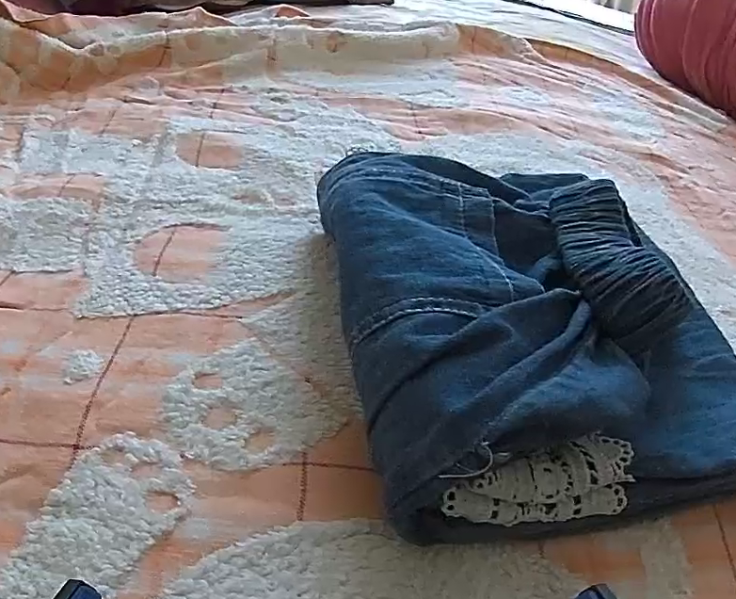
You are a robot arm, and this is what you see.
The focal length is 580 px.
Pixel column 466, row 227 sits 24cm from the camera.
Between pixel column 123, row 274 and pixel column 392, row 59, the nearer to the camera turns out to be pixel column 123, row 274.
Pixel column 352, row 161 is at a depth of 28cm.
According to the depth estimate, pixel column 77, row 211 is 30cm from the camera.
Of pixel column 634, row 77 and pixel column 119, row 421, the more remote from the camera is pixel column 634, row 77.
